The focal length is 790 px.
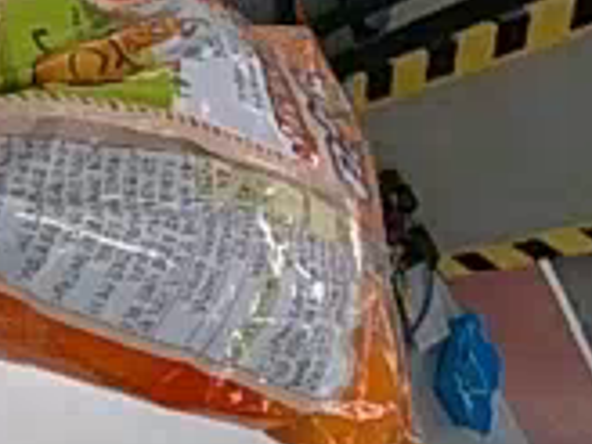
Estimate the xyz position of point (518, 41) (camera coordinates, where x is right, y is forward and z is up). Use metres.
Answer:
(0.554, 2.116, 0.465)

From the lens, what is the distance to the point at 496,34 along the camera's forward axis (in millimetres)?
2130

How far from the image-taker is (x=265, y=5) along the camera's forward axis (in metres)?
2.126

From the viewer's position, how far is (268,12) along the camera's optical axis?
213.3 centimetres

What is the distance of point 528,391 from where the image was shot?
9.955 ft

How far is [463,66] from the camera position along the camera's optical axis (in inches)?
86.35

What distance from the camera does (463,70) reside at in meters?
2.201

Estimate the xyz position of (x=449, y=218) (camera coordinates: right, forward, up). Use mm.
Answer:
(441, 2461, 14)

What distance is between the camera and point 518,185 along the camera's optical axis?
2334 millimetres

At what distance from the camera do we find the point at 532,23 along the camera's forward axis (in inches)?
82.13

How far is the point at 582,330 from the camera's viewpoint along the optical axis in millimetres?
3771
